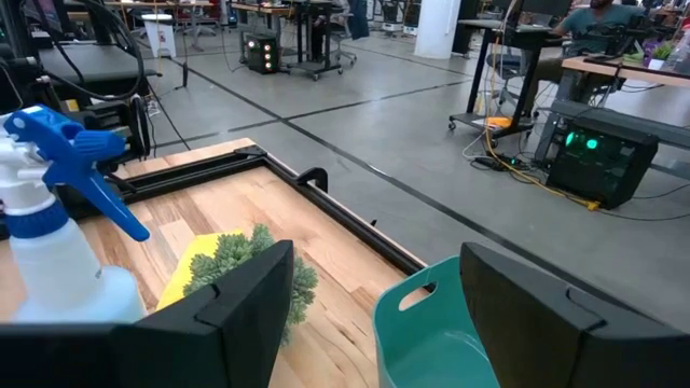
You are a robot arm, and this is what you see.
### I need to line up with the teal bin at 429,349. How far sideways?
Right by 9.4 cm.

### How much should the hand move up or down, in its own frame, to line up with the teal bin at 429,349?
Down by 27.9 cm.

### What translation, sideways and vertical only, points the jaws at the spray bottle at 80,291?
Left by 21.4 cm and down by 10.8 cm.

### Tell me the distance from the camera to the spray bottle at 80,291.
Roughly 26.8 cm.

### How far does the TCP still need to travel forward to reach the level of the teal bin at 429,349?
Roughly 24.6 cm.

